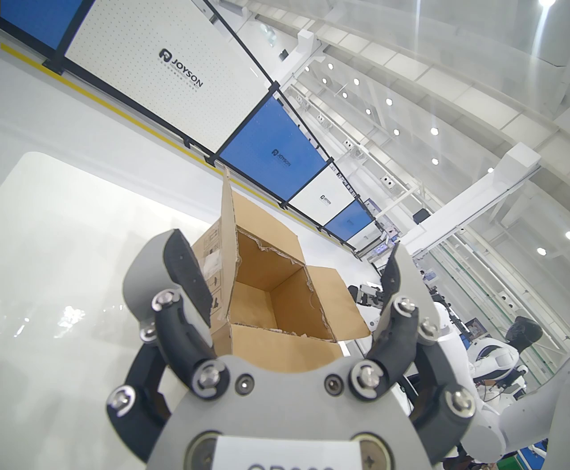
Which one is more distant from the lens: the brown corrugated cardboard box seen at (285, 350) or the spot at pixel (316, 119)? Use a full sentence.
Of the two, the brown corrugated cardboard box seen at (285, 350) and the spot at pixel (316, 119), the farther is the spot at pixel (316, 119).
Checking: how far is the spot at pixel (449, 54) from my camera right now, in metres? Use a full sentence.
From the lens, the spot at pixel (449, 54) is about 6.41 m away.
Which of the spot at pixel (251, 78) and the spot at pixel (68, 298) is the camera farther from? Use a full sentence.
Of the spot at pixel (251, 78) and the spot at pixel (68, 298), the more distant from the viewpoint is the spot at pixel (251, 78).
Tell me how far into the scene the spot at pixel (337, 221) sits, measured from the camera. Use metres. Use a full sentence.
The spot at pixel (337, 221) appears at a camera distance of 4.73 m.
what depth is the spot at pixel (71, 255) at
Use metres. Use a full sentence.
Along the camera's viewing axis, the spot at pixel (71, 255) is 0.32 m out.
